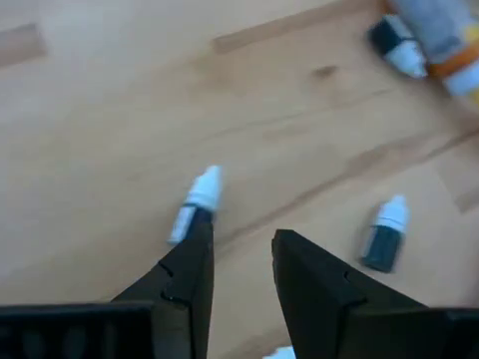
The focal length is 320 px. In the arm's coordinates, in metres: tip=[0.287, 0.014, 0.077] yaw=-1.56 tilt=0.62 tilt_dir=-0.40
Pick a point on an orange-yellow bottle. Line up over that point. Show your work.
Orange-yellow bottle: at (448, 31)
Where the gripper would land: (197, 244)
Offset right in the picture ≈ 0.159 m
Offset up in the picture ≈ 0.139 m
Picture right, in the arm's axes = (cos(yaw), sin(yaw)) = (cos(-1.56), sin(-1.56)) = (0.011, -1.000)
Picture up, in the arm's axes = (-sin(yaw), cos(yaw)) = (1.000, 0.011)
Move = offset right · picture right + offset up · picture up = 0.159 · (0.011, -1.000) + 0.139 · (1.000, 0.011) = (0.141, -0.157) m
Goal = tip + move = (0.287, 0.014) + (0.141, -0.157) = (0.428, -0.143) m
Distance to move = √(0.141² + (-0.157)²) = 0.211 m
Already lined up (within 0.02 m)? 0.211 ≥ 0.02, so no
